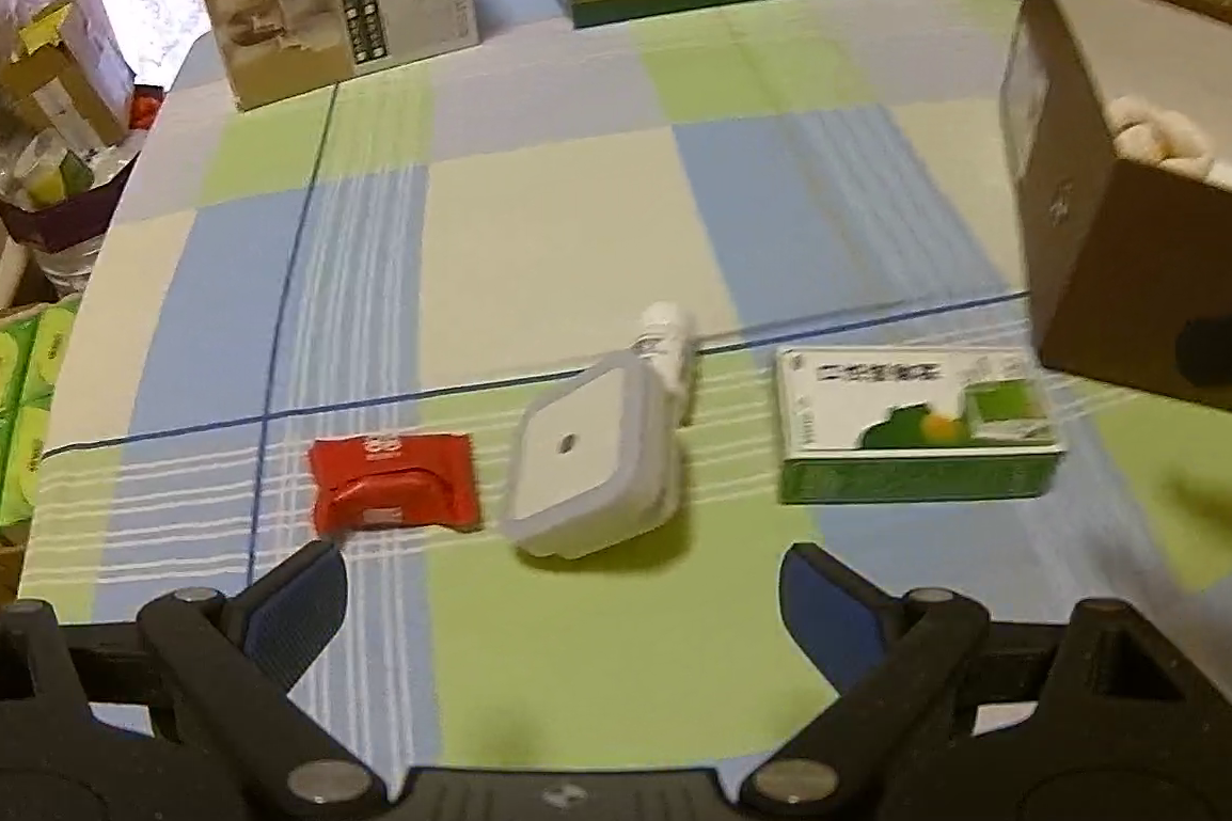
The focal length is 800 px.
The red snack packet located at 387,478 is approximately 3.6 cm in width.
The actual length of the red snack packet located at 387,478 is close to 6.1 cm.
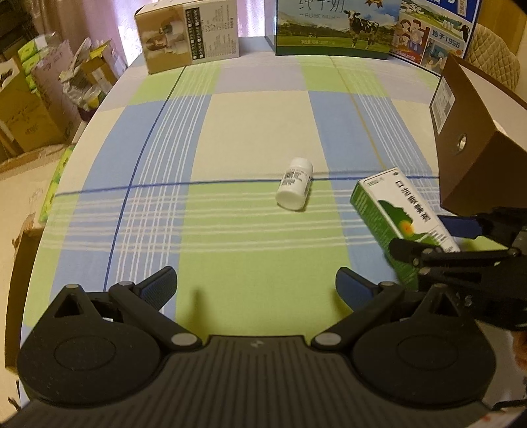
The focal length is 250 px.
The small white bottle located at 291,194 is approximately 2.6 cm in width.
